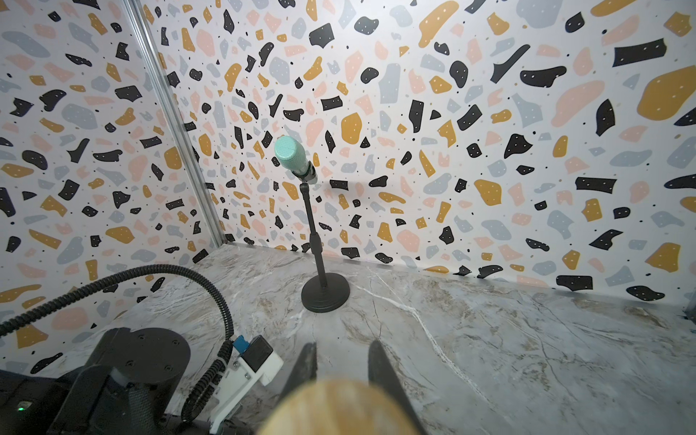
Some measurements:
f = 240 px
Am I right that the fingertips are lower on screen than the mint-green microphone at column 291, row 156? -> Yes.
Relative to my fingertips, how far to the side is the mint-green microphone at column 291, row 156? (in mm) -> 82 mm left, roughly.
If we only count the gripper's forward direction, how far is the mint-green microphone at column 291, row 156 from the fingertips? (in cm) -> 30.9 cm forward.
